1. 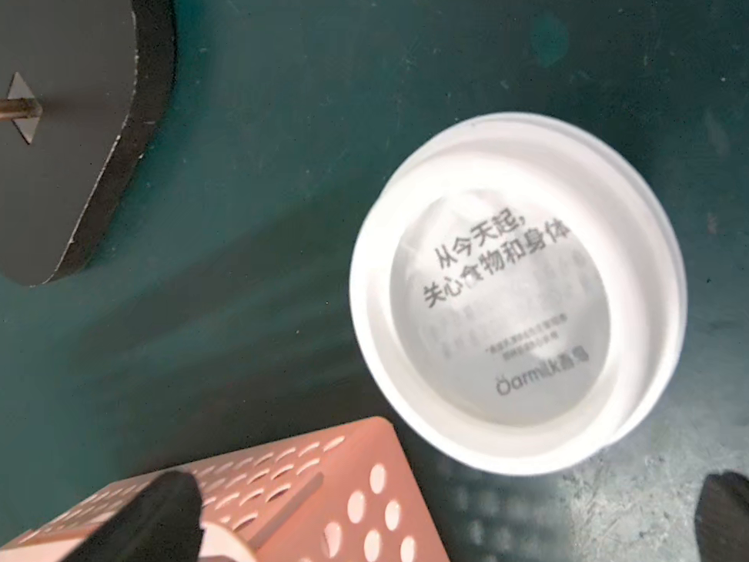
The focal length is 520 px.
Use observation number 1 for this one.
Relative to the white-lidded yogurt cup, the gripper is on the left.
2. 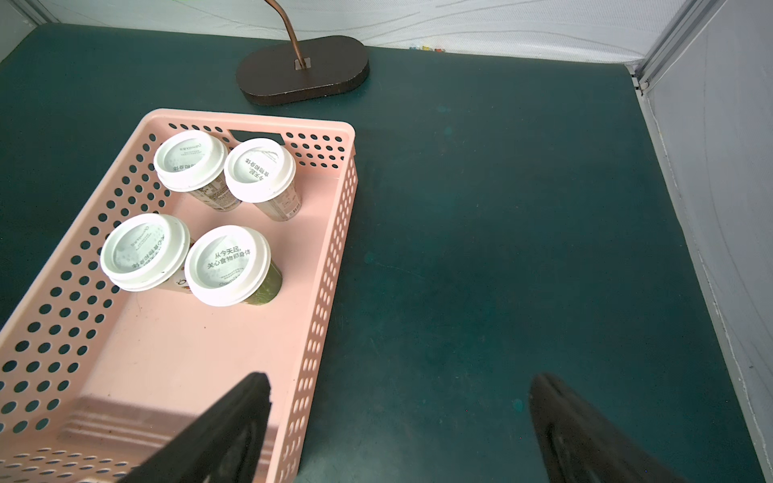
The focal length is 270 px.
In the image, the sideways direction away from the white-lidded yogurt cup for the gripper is right.
